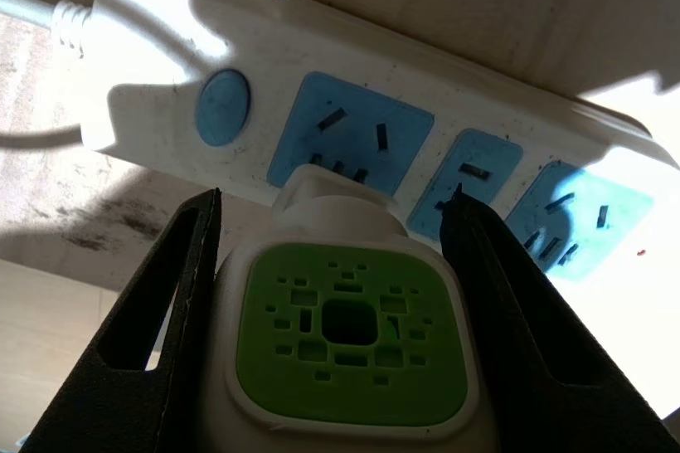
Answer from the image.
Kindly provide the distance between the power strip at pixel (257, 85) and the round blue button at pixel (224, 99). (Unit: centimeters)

1.0cm.

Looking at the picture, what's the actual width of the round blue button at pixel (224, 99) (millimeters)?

13mm.

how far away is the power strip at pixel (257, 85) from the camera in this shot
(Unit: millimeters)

143mm.

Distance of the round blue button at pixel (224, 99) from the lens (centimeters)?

14.4cm.

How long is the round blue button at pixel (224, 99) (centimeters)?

2.2cm.

